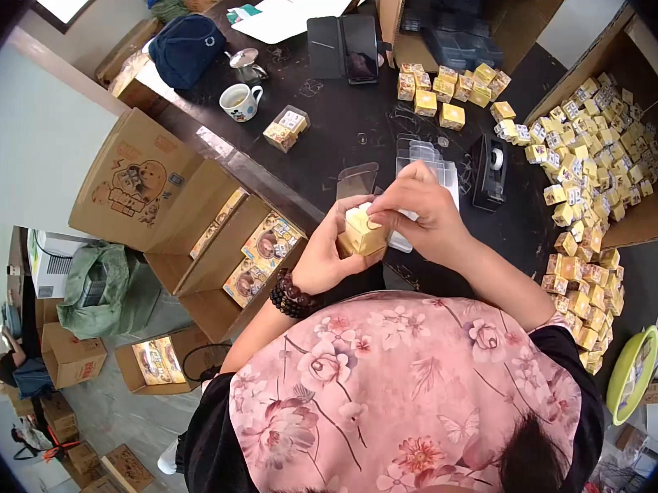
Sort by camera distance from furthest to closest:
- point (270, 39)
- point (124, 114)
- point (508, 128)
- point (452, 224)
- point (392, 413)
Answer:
point (124, 114) → point (270, 39) → point (508, 128) → point (452, 224) → point (392, 413)

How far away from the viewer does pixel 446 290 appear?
597 millimetres

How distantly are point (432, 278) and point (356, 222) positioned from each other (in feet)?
1.285

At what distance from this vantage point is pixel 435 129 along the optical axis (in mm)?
479

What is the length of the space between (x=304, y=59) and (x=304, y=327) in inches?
25.48

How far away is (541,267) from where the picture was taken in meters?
0.424

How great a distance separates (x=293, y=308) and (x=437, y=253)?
0.185 meters

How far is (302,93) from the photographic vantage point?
519 millimetres

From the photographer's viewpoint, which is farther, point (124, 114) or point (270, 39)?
point (124, 114)

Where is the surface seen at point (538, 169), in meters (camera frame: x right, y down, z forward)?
(0.522, -0.195, 0.444)

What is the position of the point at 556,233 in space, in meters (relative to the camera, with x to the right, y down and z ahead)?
(0.549, -0.035, 0.424)

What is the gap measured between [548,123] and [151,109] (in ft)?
7.386

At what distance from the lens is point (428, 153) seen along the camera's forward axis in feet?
1.471

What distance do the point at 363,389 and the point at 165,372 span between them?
1081mm

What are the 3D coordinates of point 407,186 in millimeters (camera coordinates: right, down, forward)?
(78, -60, 237)

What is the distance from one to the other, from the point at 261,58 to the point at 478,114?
0.599m

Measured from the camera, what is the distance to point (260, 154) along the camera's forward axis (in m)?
0.515

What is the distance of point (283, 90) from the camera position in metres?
0.530

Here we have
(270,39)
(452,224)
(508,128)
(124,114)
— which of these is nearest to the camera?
(452,224)

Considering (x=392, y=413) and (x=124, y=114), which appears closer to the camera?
(x=392, y=413)

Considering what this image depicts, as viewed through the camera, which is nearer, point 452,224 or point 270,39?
point 452,224

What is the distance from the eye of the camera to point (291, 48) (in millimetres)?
541

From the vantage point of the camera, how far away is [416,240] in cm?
24.5
